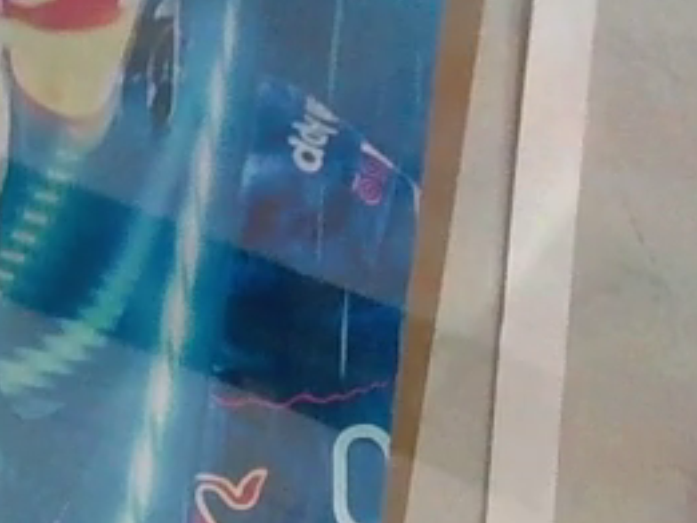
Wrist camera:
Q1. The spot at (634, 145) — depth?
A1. 13.6in

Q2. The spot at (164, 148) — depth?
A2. 9.4in

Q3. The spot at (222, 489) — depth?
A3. 9.1in

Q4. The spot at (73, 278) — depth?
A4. 8.6in

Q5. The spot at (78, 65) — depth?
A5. 9.0in

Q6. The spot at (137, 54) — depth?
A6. 9.4in

